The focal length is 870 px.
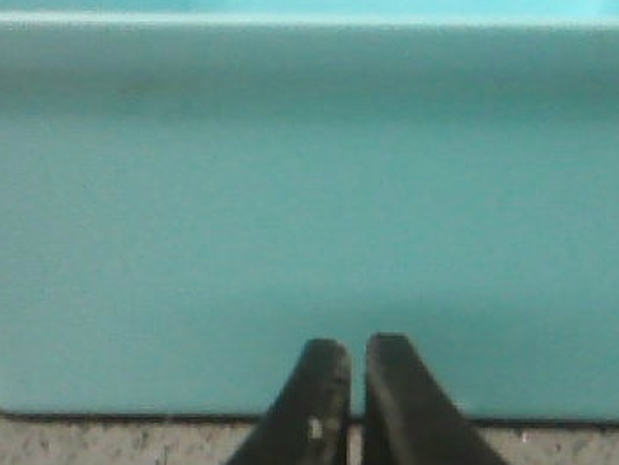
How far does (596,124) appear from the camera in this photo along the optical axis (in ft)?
0.547

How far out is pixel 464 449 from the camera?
0.270 feet

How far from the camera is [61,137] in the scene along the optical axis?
0.573 feet

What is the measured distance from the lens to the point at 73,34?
0.531ft

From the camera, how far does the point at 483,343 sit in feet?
0.652

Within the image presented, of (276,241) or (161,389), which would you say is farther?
(161,389)

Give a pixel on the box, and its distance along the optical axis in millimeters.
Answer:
(389, 193), 178 millimeters

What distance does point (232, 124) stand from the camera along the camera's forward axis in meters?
0.171

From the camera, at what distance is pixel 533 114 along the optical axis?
16.6 centimetres

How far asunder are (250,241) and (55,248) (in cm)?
4.1

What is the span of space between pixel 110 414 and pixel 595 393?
11.8 cm

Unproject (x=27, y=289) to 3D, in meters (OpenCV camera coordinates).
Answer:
(-0.062, 0.012, 0.196)

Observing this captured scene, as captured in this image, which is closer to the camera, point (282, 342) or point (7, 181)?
point (7, 181)

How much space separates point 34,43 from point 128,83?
18mm

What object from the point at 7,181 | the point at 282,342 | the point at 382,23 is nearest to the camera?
the point at 382,23

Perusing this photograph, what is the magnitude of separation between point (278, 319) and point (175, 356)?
2.7cm

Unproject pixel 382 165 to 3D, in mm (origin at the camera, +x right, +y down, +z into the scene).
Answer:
(15, -14, 175)

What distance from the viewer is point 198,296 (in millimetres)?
195
